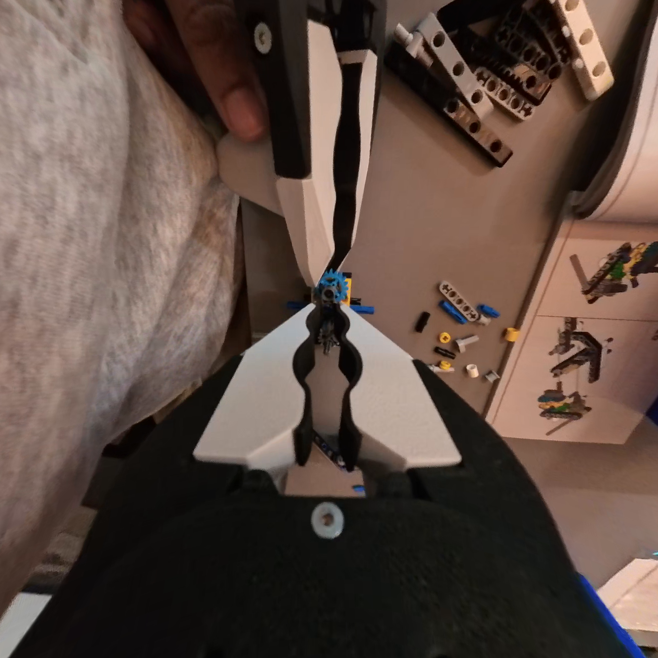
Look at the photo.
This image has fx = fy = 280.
Of the surface at (364, 633) and the surface at (389, 259), the shallower in depth is the surface at (364, 633).
The photo places the surface at (25, 239) at a depth of 6.4 cm.
The photo places the surface at (85, 383) at a depth of 9.3 cm.
Taking depth into account, the surface at (389, 259) and the surface at (85, 383) are 17.0 cm apart.
The depth of the surface at (511, 237) is 17.8 cm.
The distance between the lens and the surface at (476, 203) is 17.1 cm.
